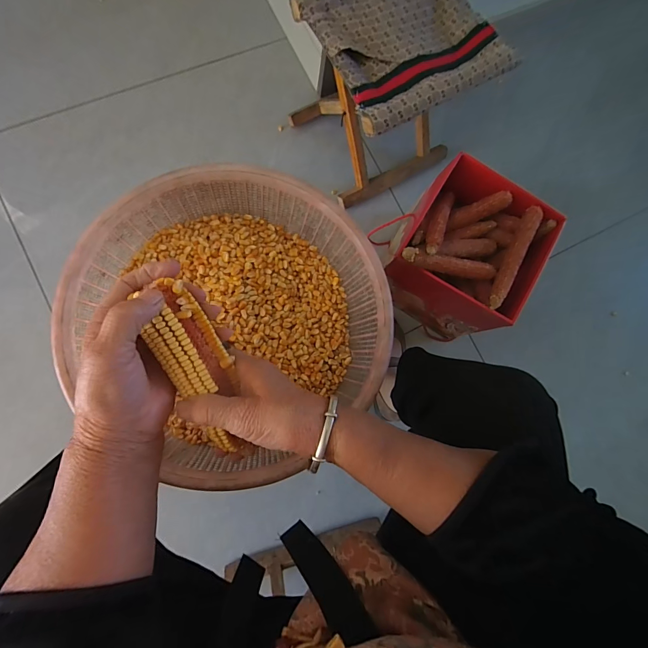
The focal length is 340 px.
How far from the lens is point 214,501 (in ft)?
2.283

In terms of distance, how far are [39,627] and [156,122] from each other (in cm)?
89.9

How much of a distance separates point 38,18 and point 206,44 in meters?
0.367

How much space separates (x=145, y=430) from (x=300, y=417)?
0.116 m

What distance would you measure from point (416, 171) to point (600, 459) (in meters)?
1.093

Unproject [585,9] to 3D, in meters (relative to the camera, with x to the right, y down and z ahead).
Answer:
(0.661, -0.795, 0.869)

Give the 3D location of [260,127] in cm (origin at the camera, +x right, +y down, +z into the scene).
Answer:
(-15.2, -47.1, 82.1)

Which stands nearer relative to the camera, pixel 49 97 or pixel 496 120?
pixel 49 97

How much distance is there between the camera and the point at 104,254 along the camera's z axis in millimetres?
397

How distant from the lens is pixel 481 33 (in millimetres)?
589

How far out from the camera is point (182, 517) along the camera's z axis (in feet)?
2.202

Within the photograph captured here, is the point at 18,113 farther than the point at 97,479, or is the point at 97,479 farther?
the point at 18,113

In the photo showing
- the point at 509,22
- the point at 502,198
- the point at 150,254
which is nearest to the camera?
the point at 150,254

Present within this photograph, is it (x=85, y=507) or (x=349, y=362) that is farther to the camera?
(x=349, y=362)

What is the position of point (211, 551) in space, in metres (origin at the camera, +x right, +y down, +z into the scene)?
(-0.217, 0.441, 0.665)

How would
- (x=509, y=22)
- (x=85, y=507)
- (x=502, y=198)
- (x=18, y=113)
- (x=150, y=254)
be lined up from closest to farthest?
1. (x=85, y=507)
2. (x=150, y=254)
3. (x=502, y=198)
4. (x=18, y=113)
5. (x=509, y=22)

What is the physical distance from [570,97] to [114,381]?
4.140ft

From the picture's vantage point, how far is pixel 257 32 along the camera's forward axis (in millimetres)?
836

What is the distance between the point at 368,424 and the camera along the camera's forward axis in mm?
266

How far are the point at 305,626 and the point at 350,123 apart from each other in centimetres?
77.8

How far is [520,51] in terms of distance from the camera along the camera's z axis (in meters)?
0.916

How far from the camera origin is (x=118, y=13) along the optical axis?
2.637ft

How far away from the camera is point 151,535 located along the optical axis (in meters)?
0.266
